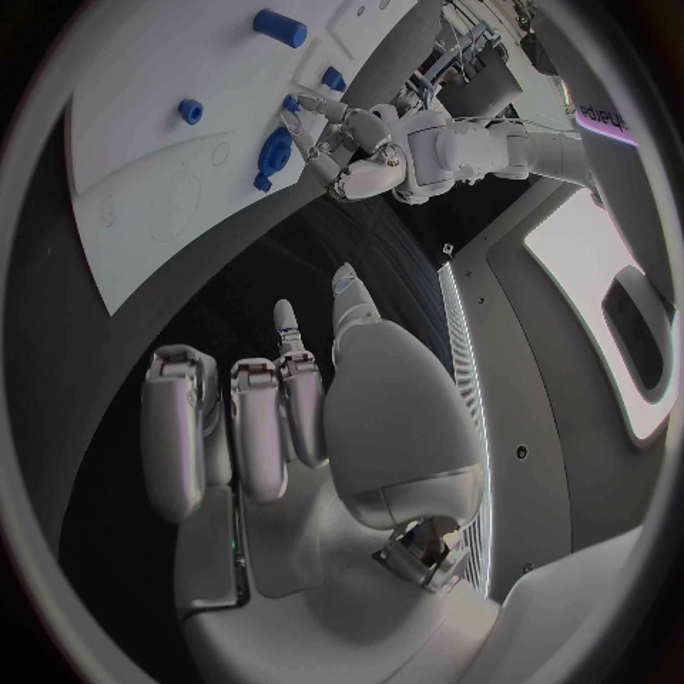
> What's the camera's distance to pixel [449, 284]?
Approx. 261 centimeters.
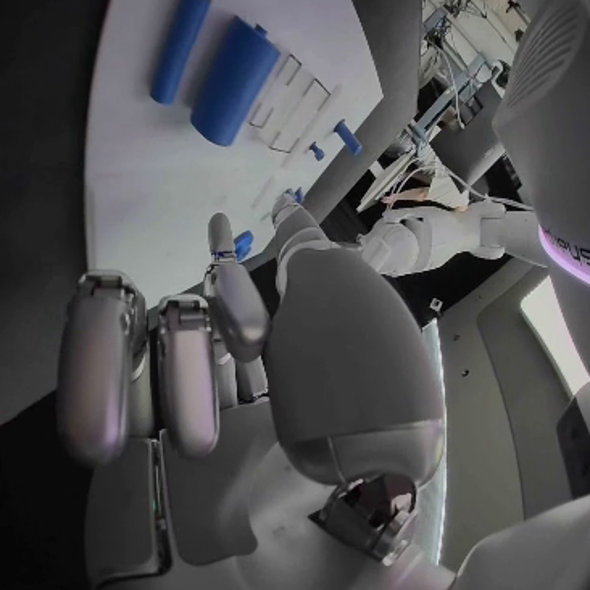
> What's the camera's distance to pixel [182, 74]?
Approx. 9 centimeters.
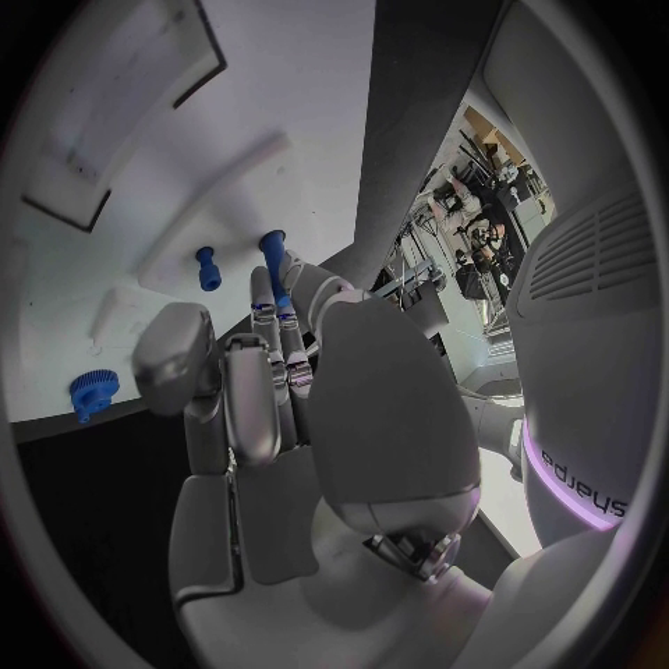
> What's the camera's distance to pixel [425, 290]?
Approx. 135 centimeters.
